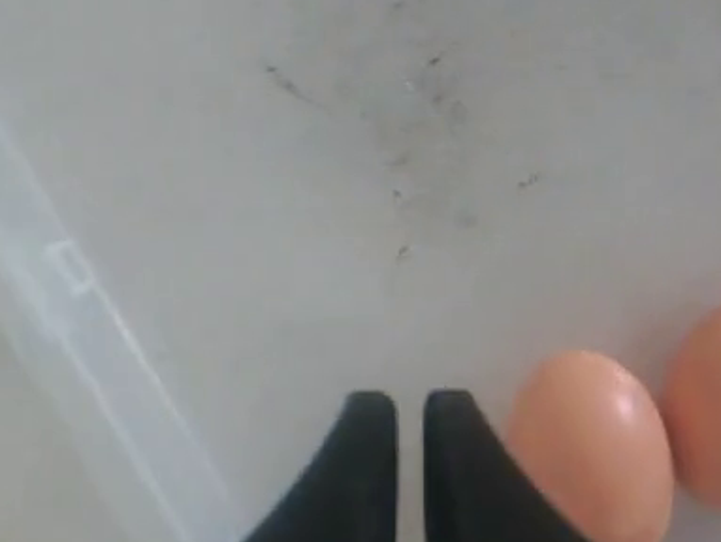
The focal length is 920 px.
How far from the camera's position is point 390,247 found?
0.269 metres

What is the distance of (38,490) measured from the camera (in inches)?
10.29

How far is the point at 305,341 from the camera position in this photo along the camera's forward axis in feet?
0.877

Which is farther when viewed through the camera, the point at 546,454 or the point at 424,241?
the point at 424,241

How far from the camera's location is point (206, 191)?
0.267 m

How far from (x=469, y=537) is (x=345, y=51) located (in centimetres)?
19.1

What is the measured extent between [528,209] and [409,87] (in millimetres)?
50

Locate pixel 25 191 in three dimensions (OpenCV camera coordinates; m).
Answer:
(-0.093, -0.022, 0.266)

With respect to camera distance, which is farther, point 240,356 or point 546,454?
point 240,356

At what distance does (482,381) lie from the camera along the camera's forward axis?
26.9cm

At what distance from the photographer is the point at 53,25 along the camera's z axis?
0.884 feet

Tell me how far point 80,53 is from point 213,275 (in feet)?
0.239

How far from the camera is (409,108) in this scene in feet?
0.887

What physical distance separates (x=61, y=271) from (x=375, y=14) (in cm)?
11.6

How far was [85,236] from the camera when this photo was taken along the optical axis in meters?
0.265

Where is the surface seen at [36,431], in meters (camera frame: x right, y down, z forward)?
(-0.089, 0.045, 0.262)

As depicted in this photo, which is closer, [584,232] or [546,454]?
[546,454]

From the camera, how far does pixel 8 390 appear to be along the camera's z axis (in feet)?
0.858

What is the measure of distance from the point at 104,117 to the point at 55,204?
0.028m

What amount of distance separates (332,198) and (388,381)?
55mm

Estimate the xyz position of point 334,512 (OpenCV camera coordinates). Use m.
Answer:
(-0.003, 0.025, 0.097)
